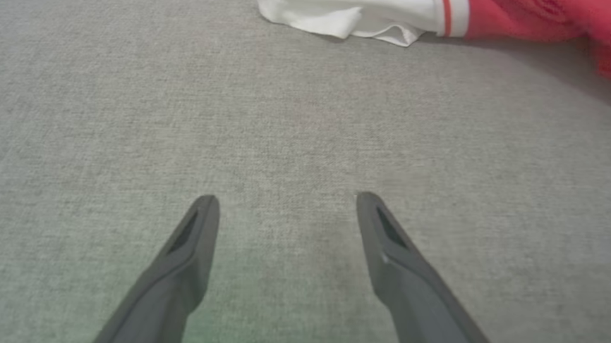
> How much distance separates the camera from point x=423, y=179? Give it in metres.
0.158 m
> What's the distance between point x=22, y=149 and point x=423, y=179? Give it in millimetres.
189 mm
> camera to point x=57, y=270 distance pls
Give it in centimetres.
12.8 cm
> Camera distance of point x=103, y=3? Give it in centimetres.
25.1 cm
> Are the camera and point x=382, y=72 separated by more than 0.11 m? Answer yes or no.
Yes
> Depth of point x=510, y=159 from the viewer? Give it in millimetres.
168 mm
